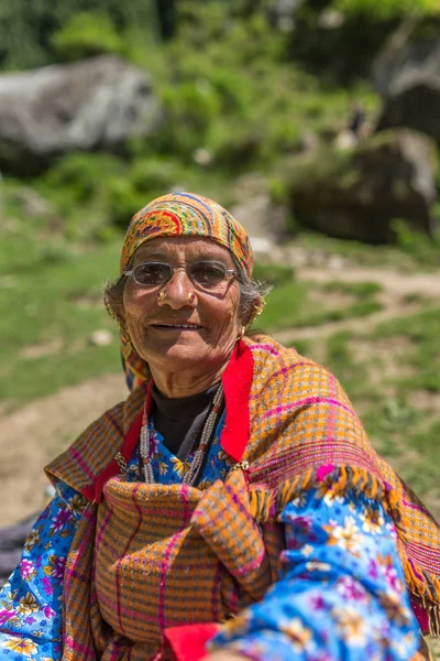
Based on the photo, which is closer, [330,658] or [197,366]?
[330,658]

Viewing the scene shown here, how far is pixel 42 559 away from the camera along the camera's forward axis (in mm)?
1978

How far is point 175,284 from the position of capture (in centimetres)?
180

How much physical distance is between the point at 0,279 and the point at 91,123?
596 cm

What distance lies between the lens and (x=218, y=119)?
16.1m

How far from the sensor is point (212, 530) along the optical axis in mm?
1505

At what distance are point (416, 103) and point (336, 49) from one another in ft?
30.0

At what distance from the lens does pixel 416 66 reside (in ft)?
47.5

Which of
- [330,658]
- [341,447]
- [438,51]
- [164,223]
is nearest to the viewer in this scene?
[330,658]

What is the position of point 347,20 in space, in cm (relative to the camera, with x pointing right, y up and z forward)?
(356, 866, 1869)

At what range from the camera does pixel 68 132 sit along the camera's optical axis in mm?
14664

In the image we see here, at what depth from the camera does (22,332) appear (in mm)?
8125

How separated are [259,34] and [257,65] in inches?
93.6

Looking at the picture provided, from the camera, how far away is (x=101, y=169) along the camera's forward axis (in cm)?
1433

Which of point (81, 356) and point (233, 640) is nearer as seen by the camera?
point (233, 640)

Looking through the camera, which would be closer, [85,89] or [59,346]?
[59,346]

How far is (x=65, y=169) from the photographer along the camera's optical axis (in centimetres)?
1423

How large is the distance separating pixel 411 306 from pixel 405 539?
5597 mm

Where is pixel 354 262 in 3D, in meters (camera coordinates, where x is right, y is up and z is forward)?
(1.84, 0.92, 9.12)

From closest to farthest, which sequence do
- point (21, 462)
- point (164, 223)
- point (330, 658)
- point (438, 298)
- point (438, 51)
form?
point (330, 658), point (164, 223), point (21, 462), point (438, 298), point (438, 51)

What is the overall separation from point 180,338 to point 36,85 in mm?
14710

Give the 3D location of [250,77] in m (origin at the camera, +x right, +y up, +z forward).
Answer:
(0.87, 7.23, 19.12)

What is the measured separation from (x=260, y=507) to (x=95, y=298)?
25.2 ft
